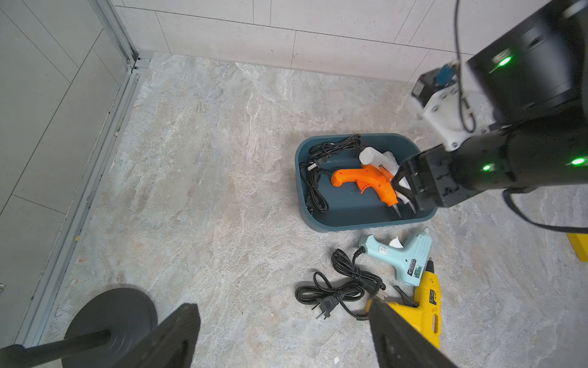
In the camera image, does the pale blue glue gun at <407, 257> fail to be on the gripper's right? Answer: no
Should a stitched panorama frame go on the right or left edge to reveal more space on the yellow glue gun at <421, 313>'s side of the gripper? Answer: right
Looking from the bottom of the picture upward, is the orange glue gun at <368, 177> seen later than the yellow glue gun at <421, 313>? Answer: yes
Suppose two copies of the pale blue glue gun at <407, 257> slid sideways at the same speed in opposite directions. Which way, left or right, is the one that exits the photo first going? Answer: right
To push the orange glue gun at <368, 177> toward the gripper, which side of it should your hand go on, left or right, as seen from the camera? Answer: right
